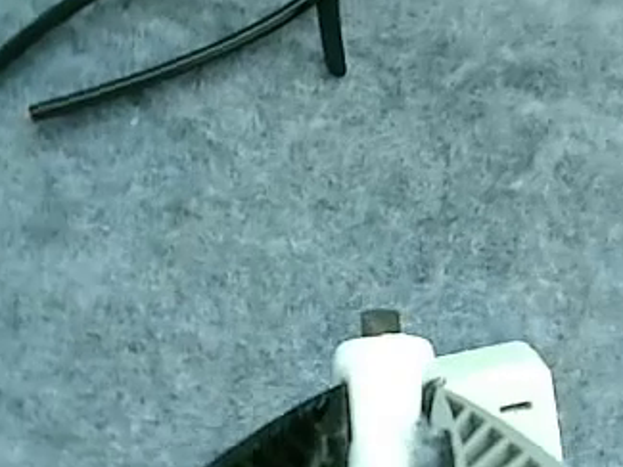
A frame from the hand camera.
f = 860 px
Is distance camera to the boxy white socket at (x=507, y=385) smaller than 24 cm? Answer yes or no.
yes
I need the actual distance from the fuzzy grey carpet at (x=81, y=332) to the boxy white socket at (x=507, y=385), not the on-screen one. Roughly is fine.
around 9 cm
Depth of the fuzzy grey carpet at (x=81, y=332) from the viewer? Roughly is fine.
around 19 cm
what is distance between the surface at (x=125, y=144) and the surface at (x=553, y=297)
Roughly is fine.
around 10 cm
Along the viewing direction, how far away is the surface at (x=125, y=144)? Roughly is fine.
around 19 cm
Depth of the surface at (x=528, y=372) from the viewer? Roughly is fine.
around 18 cm
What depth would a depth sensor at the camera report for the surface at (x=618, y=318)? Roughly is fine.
around 20 cm
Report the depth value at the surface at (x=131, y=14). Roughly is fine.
around 19 cm
